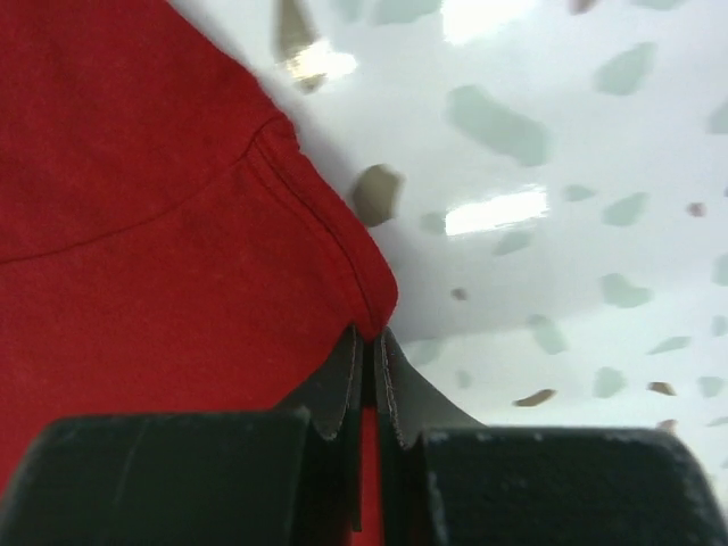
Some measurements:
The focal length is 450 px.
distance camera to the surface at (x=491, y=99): 11.6 centimetres
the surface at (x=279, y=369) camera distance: 15.1 centimetres
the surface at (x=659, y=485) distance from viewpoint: 3.0 centimetres
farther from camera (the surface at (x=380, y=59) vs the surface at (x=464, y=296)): the surface at (x=464, y=296)
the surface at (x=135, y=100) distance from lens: 11.2 centimetres
